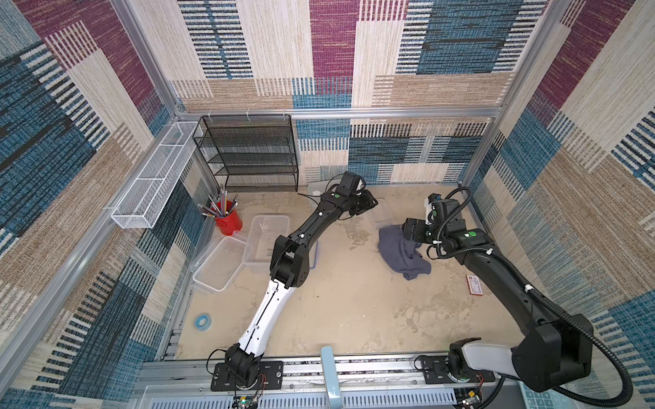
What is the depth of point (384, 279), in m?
0.938
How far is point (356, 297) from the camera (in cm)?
90.2
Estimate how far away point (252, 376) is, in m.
0.664
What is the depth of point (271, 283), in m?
0.687
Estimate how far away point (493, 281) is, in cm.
51.1
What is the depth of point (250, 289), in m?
0.922
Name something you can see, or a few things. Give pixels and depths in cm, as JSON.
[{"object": "blue tape roll", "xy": [202, 322], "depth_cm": 84.7}, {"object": "red pen cup", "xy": [228, 223], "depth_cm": 100.5}, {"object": "black mesh shelf rack", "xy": [249, 157], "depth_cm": 113.7}]
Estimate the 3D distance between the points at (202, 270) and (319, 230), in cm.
53.7
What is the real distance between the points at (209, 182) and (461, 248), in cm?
105.9
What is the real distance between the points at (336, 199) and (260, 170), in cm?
53.1
